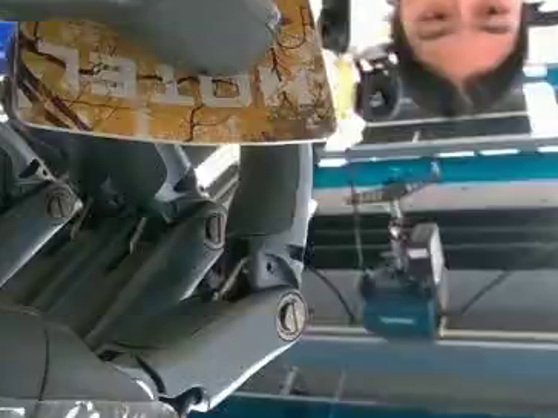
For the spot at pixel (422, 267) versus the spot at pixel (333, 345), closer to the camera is the spot at pixel (422, 267).
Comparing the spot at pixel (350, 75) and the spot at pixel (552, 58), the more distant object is the spot at pixel (552, 58).
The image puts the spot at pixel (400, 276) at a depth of 2.39 meters.
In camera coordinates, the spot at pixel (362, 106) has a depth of 2.31 meters.
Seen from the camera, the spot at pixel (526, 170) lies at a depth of 4.49 meters.
